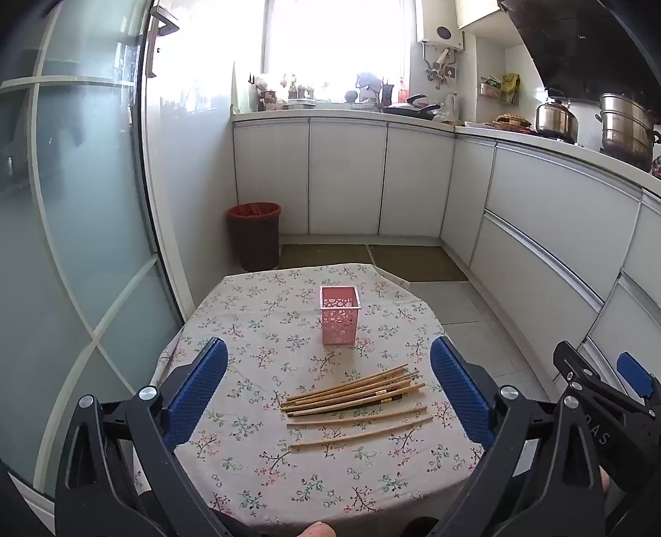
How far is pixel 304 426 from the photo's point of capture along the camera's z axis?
356mm

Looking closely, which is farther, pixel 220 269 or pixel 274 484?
pixel 220 269

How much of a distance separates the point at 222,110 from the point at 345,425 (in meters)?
1.27

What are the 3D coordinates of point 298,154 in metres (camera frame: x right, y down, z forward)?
(-0.168, -0.597, 1.208)

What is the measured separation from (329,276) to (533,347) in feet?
2.57

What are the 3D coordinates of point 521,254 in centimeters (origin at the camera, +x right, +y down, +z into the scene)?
(71.9, -6.2, 76.8)

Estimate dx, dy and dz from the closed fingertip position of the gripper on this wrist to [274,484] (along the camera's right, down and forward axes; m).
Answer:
(-0.081, 0.270, 0.132)

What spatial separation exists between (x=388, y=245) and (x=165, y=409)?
1538 millimetres

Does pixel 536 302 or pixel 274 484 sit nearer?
pixel 274 484

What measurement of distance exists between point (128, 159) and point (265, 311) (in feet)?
1.52

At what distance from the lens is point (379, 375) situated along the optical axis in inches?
17.52

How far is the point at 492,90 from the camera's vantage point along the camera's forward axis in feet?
3.59

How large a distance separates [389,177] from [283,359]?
1.14 m

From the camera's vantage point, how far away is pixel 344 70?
1.45 metres

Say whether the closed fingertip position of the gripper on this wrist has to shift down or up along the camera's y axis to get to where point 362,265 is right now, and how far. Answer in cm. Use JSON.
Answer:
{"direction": "up", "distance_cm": 5.0}

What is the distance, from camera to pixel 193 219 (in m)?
0.83

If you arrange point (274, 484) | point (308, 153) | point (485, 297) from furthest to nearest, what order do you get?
point (308, 153) > point (485, 297) > point (274, 484)

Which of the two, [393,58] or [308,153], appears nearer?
[308,153]

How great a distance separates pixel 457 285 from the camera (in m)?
1.18

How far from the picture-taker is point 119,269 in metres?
0.34

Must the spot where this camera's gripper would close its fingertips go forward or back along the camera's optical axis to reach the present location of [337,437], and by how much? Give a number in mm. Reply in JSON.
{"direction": "forward", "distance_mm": 208}

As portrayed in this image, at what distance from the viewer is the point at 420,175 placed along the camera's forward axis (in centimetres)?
128.5

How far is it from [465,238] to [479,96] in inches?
41.01

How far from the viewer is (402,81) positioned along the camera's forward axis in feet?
4.84

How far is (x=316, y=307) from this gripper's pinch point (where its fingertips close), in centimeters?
49.7

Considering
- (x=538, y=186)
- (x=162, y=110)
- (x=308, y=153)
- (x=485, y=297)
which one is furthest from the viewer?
(x=308, y=153)

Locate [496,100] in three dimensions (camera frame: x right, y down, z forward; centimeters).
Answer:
(112.3, -115.5, 116.3)
